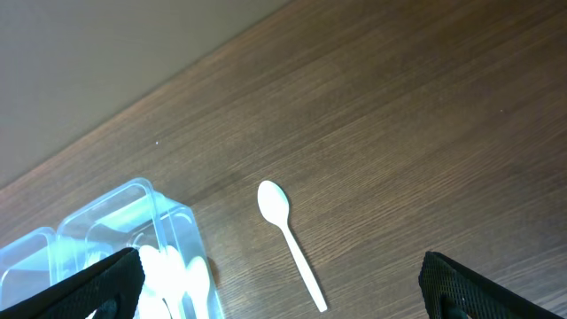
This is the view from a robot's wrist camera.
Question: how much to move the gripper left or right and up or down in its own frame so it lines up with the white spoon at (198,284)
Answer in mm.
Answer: 103 mm left, then 216 mm down

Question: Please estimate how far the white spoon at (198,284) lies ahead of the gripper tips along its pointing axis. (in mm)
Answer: 183 mm

